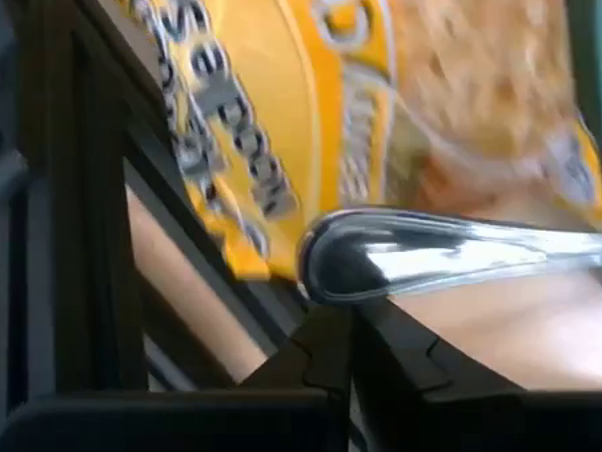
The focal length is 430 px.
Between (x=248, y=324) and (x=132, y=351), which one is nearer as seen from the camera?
(x=132, y=351)

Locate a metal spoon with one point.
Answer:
(445, 252)

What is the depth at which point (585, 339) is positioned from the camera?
155 mm

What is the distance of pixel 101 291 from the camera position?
9.3cm

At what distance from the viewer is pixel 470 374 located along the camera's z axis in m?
0.061

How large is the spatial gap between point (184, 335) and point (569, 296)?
15.0 cm

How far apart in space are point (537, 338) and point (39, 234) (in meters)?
0.163

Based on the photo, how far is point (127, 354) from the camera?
0.091 m

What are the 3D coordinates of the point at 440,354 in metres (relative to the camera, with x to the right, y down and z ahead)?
(0.022, 0.020, 0.068)

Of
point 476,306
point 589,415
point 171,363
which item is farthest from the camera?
point 171,363

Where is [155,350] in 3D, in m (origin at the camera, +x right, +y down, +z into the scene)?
(-0.061, 0.052, 0.183)

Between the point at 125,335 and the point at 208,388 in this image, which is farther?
the point at 208,388

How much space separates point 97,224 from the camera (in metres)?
0.099

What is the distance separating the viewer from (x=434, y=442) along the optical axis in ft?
0.172

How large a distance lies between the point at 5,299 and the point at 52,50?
6.2 cm

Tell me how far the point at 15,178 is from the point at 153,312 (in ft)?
0.317

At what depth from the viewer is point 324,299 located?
9.1 cm

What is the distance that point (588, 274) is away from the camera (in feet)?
0.472
